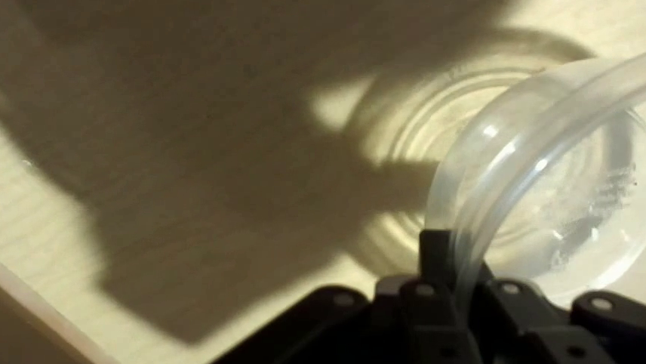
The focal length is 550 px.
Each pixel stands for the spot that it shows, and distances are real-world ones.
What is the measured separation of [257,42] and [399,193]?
4.01 inches

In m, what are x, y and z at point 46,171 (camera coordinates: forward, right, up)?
(0.266, -0.131, 0.005)

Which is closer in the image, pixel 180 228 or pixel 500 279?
pixel 500 279

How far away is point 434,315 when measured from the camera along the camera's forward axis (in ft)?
0.375

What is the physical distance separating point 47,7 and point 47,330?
0.630ft

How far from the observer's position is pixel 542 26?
23.6cm

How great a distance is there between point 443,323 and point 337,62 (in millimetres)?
157

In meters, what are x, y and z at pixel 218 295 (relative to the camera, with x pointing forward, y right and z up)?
(0.314, -0.059, -0.065)

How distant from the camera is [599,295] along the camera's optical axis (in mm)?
119

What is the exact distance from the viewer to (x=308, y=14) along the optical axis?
9.09 inches

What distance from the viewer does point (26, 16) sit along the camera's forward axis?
0.228m

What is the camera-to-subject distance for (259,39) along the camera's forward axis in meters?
0.236

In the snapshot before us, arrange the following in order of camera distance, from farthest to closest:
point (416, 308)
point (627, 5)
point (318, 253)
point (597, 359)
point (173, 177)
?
point (318, 253) > point (173, 177) > point (627, 5) > point (416, 308) > point (597, 359)

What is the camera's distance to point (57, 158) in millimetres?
263

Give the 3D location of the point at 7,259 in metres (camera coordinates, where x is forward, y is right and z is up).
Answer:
(0.293, -0.164, -0.041)

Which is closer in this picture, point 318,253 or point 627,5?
point 627,5

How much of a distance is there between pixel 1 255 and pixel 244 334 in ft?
0.451

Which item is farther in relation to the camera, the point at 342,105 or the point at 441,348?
the point at 342,105

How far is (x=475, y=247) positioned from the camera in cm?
13.8

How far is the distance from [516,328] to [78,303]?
0.894 feet

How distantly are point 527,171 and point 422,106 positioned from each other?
0.127 m

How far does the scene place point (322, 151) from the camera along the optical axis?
0.265 metres

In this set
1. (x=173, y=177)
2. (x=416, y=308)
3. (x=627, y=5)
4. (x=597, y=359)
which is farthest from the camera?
(x=173, y=177)
